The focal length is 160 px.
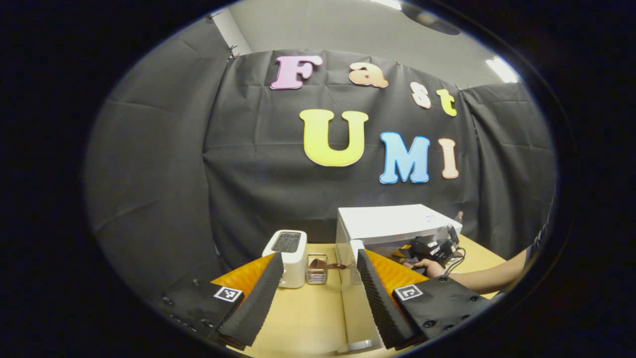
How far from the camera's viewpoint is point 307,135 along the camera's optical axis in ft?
2.372

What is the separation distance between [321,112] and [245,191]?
0.571 metres

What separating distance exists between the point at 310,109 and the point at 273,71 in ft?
1.246

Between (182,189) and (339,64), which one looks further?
(339,64)

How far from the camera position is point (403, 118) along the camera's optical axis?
0.767 m

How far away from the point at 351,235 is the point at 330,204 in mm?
357

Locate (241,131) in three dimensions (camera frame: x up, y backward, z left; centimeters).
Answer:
(27.9, -66.4, 37.1)

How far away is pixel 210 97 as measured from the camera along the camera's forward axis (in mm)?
549

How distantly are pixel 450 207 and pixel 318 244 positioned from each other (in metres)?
0.925

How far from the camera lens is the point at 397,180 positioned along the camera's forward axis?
805 mm

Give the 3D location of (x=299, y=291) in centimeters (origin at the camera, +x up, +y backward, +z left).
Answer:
(-43.2, -43.2, 6.7)

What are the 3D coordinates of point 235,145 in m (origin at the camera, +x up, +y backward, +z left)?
(0.200, -0.662, 0.394)

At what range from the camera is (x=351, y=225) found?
1.577ft

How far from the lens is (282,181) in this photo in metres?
0.721

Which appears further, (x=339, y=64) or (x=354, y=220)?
(x=339, y=64)

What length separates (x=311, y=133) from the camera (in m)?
0.725

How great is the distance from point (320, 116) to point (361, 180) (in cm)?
42.0

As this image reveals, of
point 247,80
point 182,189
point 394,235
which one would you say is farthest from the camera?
point 247,80

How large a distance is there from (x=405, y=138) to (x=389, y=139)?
0.112 m

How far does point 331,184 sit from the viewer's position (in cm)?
75.9

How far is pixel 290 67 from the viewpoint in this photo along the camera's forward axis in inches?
26.58

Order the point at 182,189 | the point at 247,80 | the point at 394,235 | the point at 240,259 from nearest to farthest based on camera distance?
the point at 394,235
the point at 182,189
the point at 247,80
the point at 240,259

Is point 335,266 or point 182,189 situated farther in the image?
point 182,189
